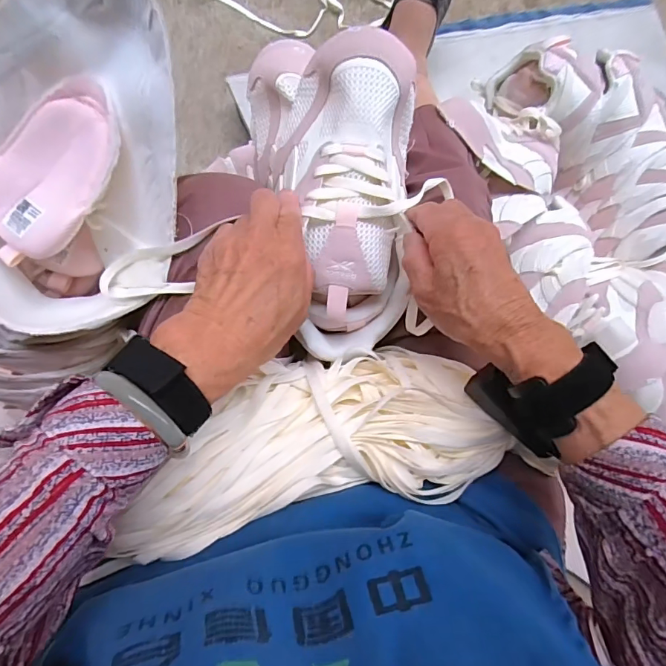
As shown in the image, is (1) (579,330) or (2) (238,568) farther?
(1) (579,330)

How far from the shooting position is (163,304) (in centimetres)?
33.3

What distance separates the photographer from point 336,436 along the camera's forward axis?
0.31 metres

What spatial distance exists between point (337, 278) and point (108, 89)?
20.2cm

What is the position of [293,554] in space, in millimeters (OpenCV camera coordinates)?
(-21, 119, 239)

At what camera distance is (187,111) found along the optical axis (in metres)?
0.73

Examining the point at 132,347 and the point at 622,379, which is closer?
the point at 132,347

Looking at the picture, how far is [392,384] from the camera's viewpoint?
1.114ft

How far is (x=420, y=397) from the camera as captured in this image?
337mm

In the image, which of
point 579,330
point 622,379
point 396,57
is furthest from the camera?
point 579,330

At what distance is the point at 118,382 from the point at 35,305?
158 mm

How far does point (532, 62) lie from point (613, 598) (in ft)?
2.10

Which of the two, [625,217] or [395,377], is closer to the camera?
[395,377]

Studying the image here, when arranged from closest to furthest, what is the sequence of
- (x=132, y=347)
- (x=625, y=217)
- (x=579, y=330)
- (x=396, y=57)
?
(x=132, y=347) < (x=396, y=57) < (x=579, y=330) < (x=625, y=217)

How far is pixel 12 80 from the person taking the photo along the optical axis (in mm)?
293

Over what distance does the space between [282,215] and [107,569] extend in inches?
11.13

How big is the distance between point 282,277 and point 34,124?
0.704 feet

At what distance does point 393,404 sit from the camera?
33.2cm

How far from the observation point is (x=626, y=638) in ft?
0.81

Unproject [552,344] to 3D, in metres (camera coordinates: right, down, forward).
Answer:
(0.126, 0.007, 0.254)

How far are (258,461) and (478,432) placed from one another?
158 mm

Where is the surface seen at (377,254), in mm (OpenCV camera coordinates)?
(33, -59, 336)

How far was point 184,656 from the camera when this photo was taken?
0.614 feet
